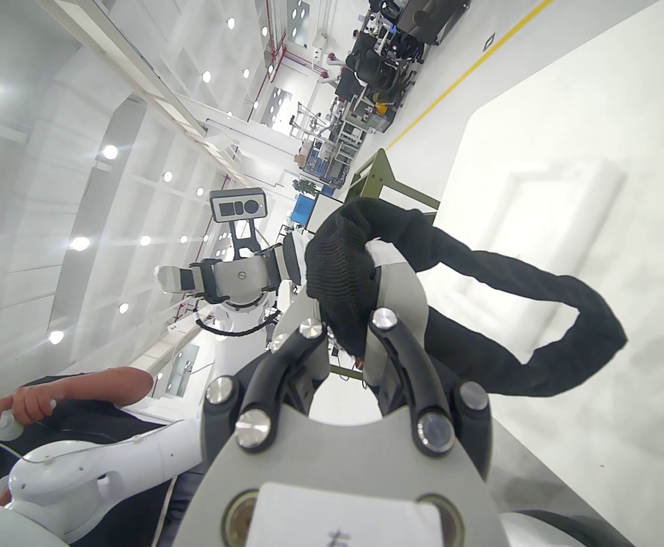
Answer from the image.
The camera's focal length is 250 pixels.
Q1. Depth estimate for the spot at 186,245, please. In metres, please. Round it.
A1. 5.79 metres.

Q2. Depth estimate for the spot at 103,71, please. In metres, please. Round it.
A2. 2.57 metres.

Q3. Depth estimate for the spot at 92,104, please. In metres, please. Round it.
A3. 2.61 metres.

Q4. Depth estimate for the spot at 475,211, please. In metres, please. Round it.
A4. 0.50 metres.

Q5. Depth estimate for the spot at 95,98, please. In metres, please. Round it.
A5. 2.62 metres.

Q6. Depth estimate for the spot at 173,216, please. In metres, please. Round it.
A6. 5.19 metres.

